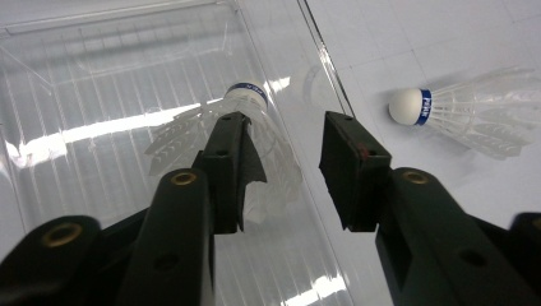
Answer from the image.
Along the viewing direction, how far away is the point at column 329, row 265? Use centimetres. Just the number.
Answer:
17
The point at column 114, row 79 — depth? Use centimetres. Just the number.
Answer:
17
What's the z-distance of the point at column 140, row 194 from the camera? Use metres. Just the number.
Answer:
0.16
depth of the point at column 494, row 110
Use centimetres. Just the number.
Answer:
17
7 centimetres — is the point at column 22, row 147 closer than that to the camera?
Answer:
No.
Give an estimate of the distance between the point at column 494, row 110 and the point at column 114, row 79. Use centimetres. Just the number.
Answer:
23
